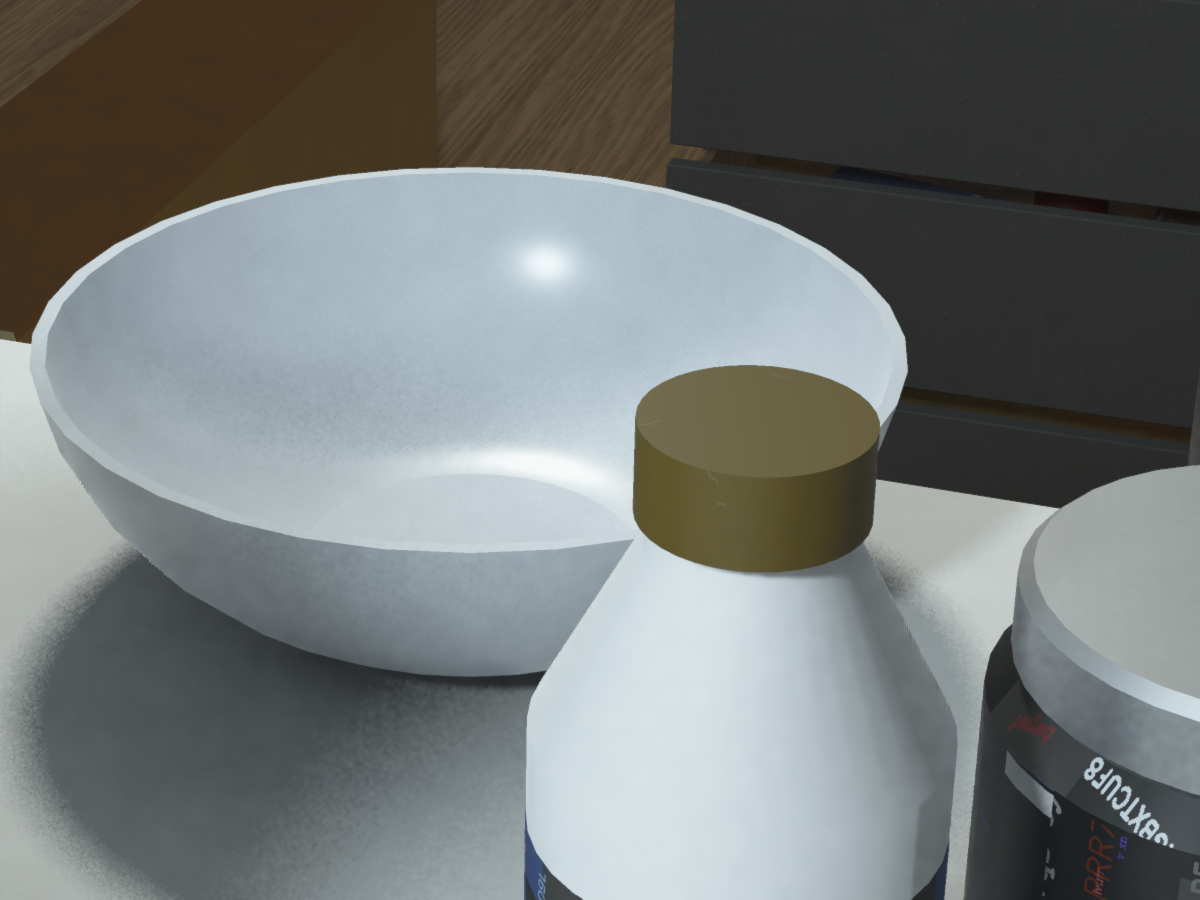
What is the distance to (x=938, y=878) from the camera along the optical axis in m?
0.392

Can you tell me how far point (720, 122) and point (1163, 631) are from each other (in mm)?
1341

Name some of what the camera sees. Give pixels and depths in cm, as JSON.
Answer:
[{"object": "bottle", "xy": [743, 672], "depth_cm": 36.9}]

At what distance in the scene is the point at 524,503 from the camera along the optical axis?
644 millimetres

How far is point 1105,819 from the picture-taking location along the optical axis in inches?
15.87

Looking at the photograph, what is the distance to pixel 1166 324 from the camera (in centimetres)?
170.4

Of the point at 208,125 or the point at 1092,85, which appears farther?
the point at 208,125

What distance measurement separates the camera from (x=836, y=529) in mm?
367

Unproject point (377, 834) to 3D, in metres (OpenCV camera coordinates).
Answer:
(-0.040, 0.069, 0.544)

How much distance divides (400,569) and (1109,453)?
125.3cm

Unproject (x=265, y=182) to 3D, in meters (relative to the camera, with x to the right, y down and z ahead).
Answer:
(-0.252, -0.202, 2.298)

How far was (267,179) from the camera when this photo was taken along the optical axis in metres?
2.301

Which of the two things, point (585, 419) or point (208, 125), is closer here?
point (585, 419)

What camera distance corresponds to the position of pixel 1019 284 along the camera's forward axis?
1718mm

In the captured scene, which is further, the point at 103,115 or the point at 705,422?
the point at 103,115

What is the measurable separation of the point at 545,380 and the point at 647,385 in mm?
24

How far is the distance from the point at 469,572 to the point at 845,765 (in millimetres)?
166

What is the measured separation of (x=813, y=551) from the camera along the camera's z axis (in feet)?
1.202
